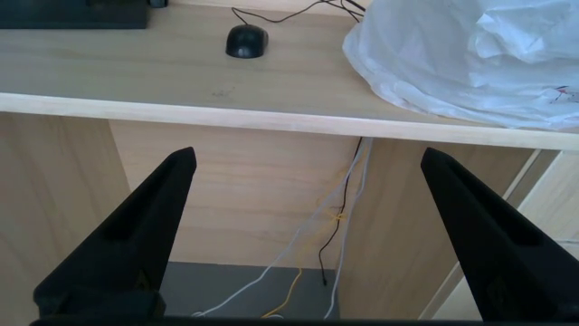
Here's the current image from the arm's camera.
Q: Quick one: depth of the point at (360, 168)?
A: Approximately 83.3 cm.
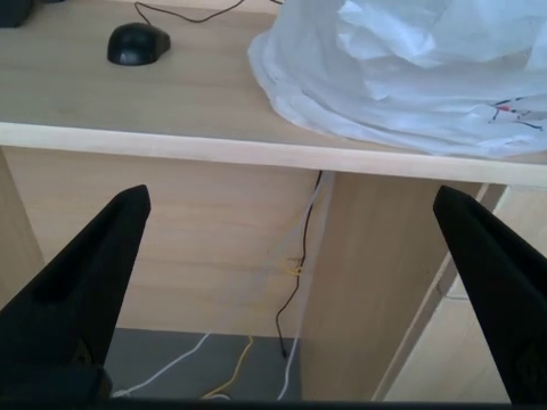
Q: Quick one: depth of the point at (370, 302)?
A: Approximately 54.1 cm.
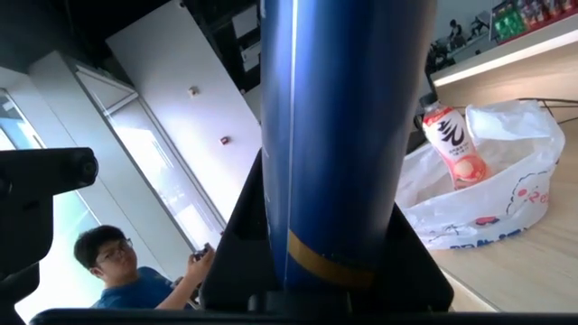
Q: Quick one: depth of the point at (181, 159)?
A: Approximately 381.1 cm.
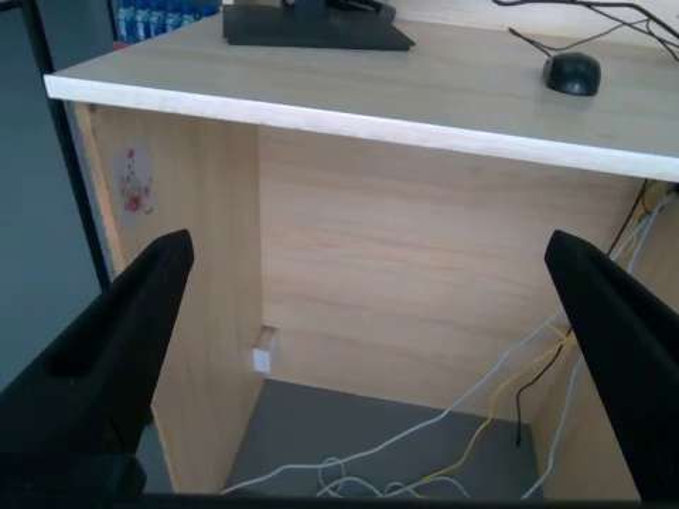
Q: Quick one: depth of the point at (236, 287)?
A: Approximately 86.0 cm.
